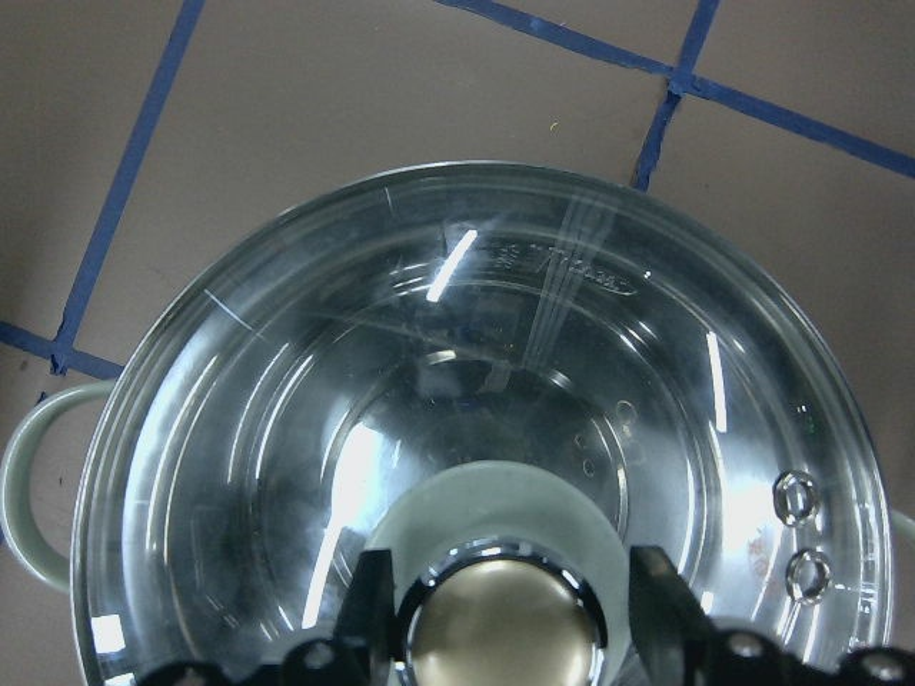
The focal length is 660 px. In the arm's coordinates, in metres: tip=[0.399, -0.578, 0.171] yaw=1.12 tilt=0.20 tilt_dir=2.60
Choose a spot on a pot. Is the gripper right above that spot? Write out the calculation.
Pot: pixel (446, 358)
Where the gripper would land: (509, 582)
Offset right in the picture ≈ -0.016 m
Offset up in the picture ≈ 0.062 m
Picture right, in the arm's axes = (cos(yaw), sin(yaw)) = (cos(1.12), sin(1.12)) = (0.436, 0.900)
Picture up, in the arm's axes = (-sin(yaw), cos(yaw)) = (-0.900, 0.436)
Move = offset right × picture right + offset up × picture up = -0.016 × (0.436, 0.900) + 0.062 × (-0.900, 0.436) = (-0.063, 0.013) m
New position = tip + move = (0.399, -0.578) + (-0.063, 0.013) = (0.336, -0.565) m
Distance to move = √((-0.063)² + 0.013²) = 0.064 m
Lined up (within 0.02 m)? 0.064 ≥ 0.02, so no
